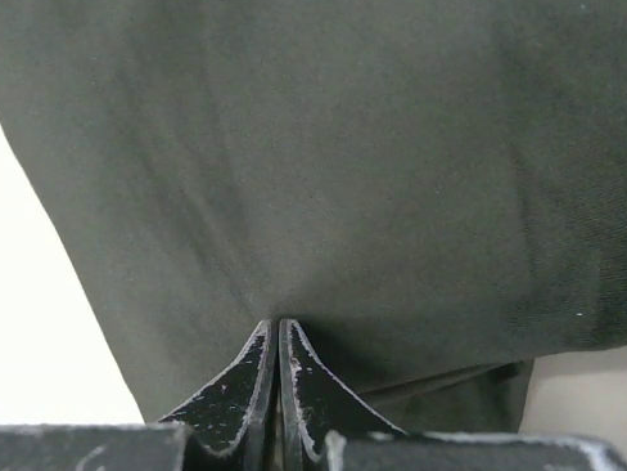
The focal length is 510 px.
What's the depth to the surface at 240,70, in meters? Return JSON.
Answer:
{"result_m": 0.138}
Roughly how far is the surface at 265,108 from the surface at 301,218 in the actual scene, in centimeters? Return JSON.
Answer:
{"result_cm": 3.1}
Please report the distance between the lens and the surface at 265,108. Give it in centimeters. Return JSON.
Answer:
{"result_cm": 13.6}
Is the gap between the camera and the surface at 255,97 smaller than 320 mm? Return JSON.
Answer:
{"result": true}
